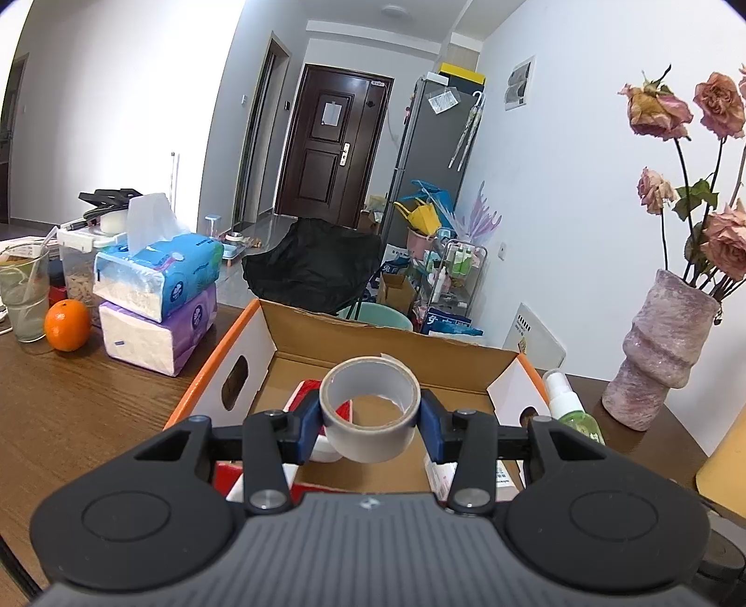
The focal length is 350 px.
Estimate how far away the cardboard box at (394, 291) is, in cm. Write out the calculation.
True size ~ 23.0 cm
Edge pixels: (380, 285), (413, 299)
Size in pixels = sqrt((413 - 380)**2 + (299 - 285)**2) = 36 px
Distance = focal length * true size / size in pixels = 350 * 23.0 / 36 = 223.6 cm
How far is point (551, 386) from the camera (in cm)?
21.2
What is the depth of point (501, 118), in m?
1.957
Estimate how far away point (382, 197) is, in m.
4.275
